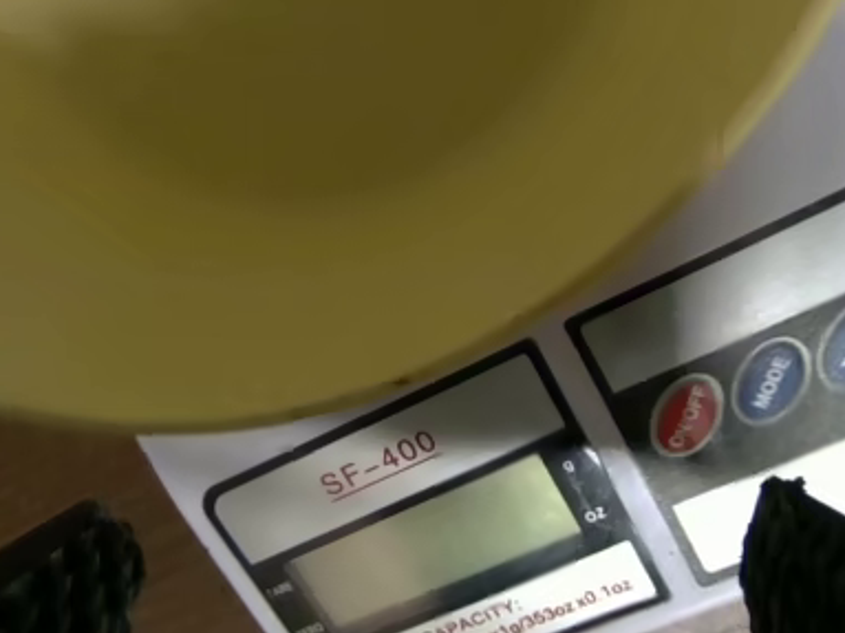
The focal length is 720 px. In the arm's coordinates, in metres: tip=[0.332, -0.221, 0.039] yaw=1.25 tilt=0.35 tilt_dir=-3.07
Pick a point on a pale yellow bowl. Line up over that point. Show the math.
Pale yellow bowl: at (193, 148)
Where the gripper would land: (458, 460)
Gap right in the picture ≈ -0.037 m
Gap up in the picture ≈ 0.051 m
Picture right, in the arm's axes = (cos(yaw), sin(yaw)) = (cos(1.25), sin(1.25)) = (0.315, 0.949)
Picture up, in the arm's axes = (-sin(yaw), cos(yaw)) = (-0.949, 0.315)
Move = gap right × picture right + gap up × picture up = -0.037 × (0.315, 0.949) + 0.051 × (-0.949, 0.315) = (-0.060, -0.019) m
Target = tip + move = (0.332, -0.221) + (-0.060, -0.019) = (0.272, -0.240) m
Length of the move = √((-0.060)² + (-0.019)²) = 0.063 m
Lined up before the move (within 0.02 m)? 0.063 ≥ 0.02, so no
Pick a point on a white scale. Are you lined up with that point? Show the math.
White scale: at (843, 338)
Where the gripper would land: (458, 460)
Gap right in the picture ≈ 0.061 m
Gap up in the picture ≈ 0.023 m
Picture right, in the arm's axes = (cos(yaw), sin(yaw)) = (cos(1.25), sin(1.25)) = (0.315, 0.949)
Picture up, in the arm's axes = (-sin(yaw), cos(yaw)) = (-0.949, 0.315)
Move = gap right × picture right + gap up × picture up = 0.061 × (0.315, 0.949) + 0.023 × (-0.949, 0.315) = (-0.003, 0.065) m
Target = tip + move = (0.332, -0.221) + (-0.003, 0.065) = (0.329, -0.156) m
Length of the move = √((-0.003)² + 0.065²) = 0.065 m
Lined up (within 0.02 m)? 0.065 ≥ 0.02, so no
